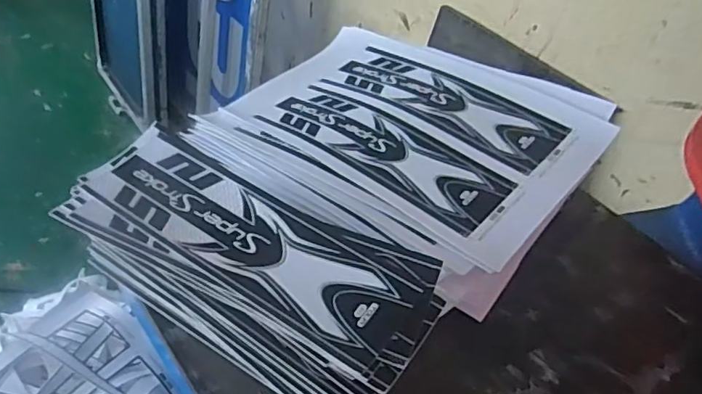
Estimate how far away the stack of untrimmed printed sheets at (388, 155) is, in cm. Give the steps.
Edge pixels: (235, 99), (515, 254)
Actual size ≈ 33.9 cm
Size in the image = √((515 − 235)² + (254 − 99)²) = 320 px
Focal length ≈ 570 px
Distance = focal length × actual size / size in the image = 570 × 33.9 / 320 = 60.4 cm
